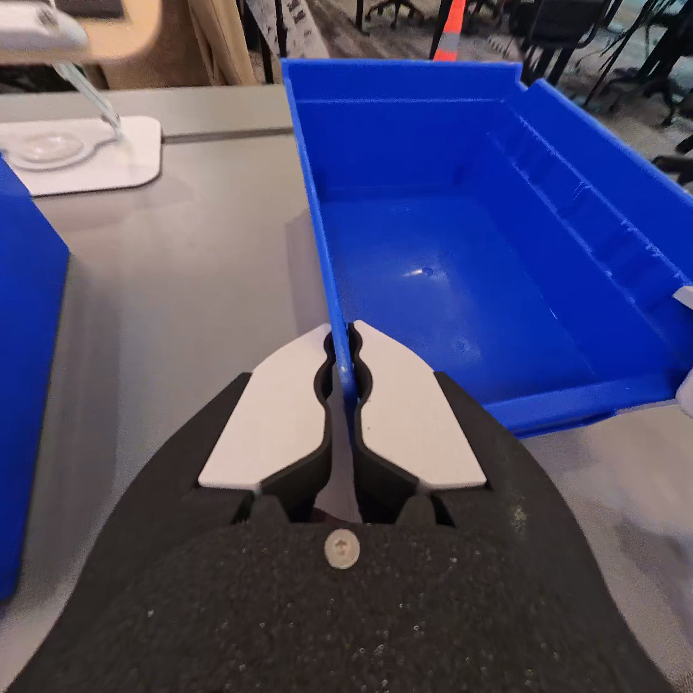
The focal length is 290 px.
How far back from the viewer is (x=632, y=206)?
7.26 inches

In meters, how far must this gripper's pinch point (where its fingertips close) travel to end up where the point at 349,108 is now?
0.230

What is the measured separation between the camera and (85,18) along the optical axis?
21.9 cm

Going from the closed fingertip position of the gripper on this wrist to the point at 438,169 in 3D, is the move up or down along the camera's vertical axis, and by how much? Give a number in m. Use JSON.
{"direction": "up", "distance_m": 0.182}

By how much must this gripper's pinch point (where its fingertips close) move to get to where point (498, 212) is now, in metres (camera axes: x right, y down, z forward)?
(0.152, -0.124, 0.146)

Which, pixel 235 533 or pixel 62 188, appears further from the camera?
pixel 62 188

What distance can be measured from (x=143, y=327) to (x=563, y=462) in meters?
0.321

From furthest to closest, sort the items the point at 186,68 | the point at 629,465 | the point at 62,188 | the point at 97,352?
the point at 186,68, the point at 62,188, the point at 97,352, the point at 629,465

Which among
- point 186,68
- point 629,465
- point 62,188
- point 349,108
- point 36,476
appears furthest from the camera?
point 186,68

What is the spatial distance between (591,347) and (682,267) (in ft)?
0.224

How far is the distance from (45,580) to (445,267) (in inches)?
13.08

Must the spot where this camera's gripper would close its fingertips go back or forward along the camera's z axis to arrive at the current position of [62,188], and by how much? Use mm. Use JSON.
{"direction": "forward", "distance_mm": 165}

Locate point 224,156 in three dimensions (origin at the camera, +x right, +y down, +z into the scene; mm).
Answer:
(-154, -241, 368)

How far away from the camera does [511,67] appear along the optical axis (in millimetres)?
252

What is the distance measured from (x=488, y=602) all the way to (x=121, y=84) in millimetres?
1788

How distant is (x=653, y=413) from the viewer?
0.706ft

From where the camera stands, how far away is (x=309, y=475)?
0.069 metres

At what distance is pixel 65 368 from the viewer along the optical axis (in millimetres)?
209

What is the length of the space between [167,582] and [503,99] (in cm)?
38.7

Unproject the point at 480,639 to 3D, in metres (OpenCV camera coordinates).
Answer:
(0.018, 0.040, 0.040)

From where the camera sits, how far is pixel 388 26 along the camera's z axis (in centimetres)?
332.9

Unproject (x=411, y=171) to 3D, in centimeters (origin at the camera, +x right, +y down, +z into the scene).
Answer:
(7.0, -18.8, 31.3)

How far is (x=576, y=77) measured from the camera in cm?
277.0

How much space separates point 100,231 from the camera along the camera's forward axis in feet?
0.932

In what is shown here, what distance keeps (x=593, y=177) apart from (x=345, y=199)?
206 mm

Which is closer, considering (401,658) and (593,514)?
(401,658)
